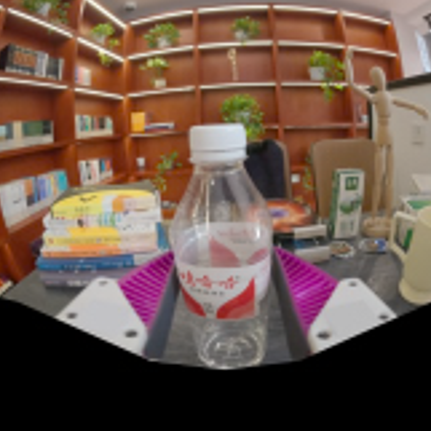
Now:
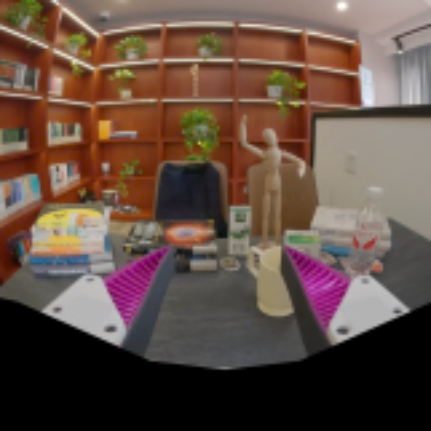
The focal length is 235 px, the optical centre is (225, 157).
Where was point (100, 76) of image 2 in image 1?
[130, 67]
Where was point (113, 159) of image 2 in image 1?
[149, 153]
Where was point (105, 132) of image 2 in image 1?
[139, 124]
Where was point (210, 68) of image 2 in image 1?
[248, 52]
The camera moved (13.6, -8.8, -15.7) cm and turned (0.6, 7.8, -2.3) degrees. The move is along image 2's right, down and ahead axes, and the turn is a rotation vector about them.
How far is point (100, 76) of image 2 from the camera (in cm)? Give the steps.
In image 1: (130, 67)
Lens distortion: too large to triangulate
Depth by eye ≈ 240.4 cm
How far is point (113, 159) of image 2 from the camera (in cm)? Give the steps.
In image 1: (149, 153)
Lens distortion: too large to triangulate
Depth by eye ≈ 264.8 cm
